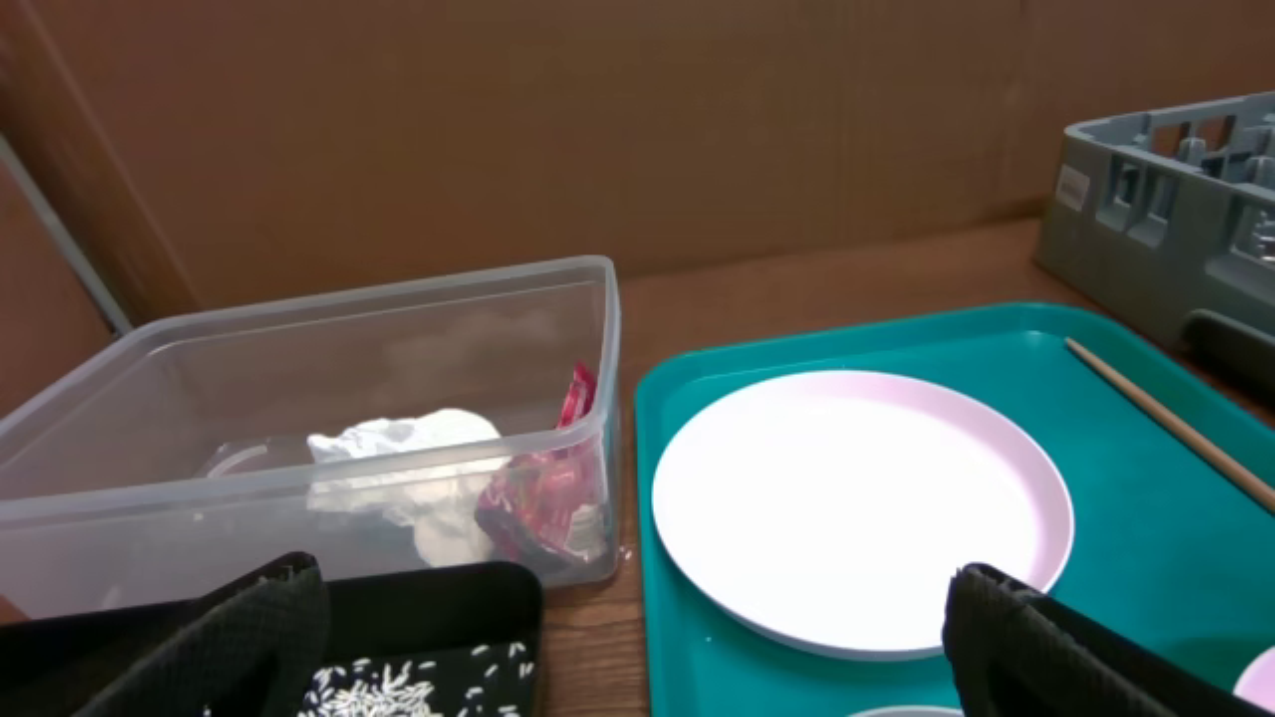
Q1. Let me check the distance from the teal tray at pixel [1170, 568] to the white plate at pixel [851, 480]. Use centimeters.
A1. 13.1

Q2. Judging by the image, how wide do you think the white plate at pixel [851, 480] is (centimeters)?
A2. 18.1

